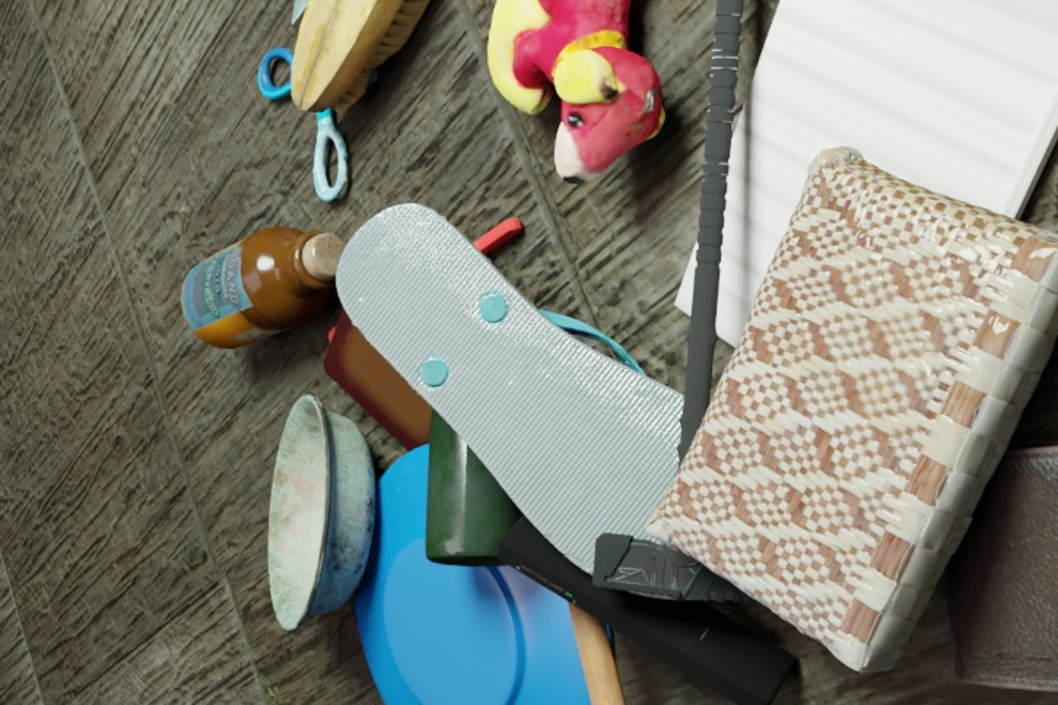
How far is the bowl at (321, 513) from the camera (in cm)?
88.6
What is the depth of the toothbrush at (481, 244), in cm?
82.7
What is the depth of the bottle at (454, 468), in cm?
75.3
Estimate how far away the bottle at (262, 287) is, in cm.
90.5
